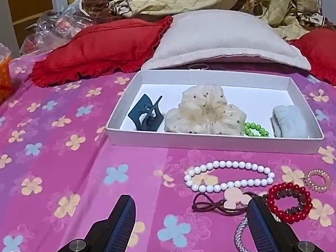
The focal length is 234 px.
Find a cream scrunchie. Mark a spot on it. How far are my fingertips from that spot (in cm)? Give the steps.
Where the fingertips would meet: at (189, 206), depth ≈ 13.1 cm
Cream scrunchie: at (205, 116), depth ≈ 36.5 cm
Forward = object depth − fingertip depth = 36.5 − 13.1 = 23.4 cm
Right of the fingertips ≈ 2.4 cm
Down from the fingertips ≈ -8.1 cm
Straight-line distance = √(forward² + right² + down²) = √(23.4² + 2.4² + (-8.1)²) = 24.9 cm
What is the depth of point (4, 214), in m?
0.253
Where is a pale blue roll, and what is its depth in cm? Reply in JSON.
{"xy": [292, 121], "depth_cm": 34.2}
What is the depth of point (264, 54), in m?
0.523
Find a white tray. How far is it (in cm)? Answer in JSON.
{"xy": [213, 142], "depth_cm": 33.7}
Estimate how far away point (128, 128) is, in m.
0.392
